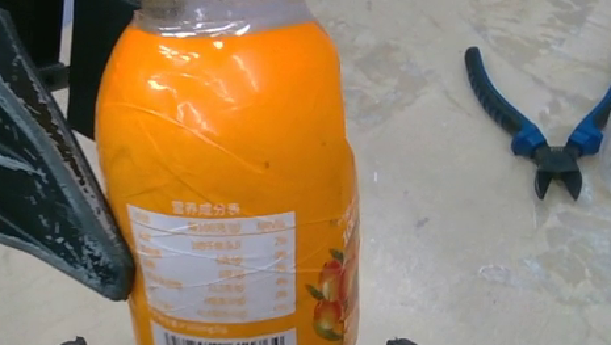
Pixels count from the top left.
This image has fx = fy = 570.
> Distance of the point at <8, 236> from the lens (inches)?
5.4 inches
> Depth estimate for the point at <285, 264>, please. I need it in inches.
4.7 inches
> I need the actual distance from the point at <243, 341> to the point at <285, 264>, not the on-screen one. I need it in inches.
0.8 inches
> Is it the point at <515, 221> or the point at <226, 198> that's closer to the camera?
The point at <226, 198>
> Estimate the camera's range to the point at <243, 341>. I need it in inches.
4.9 inches
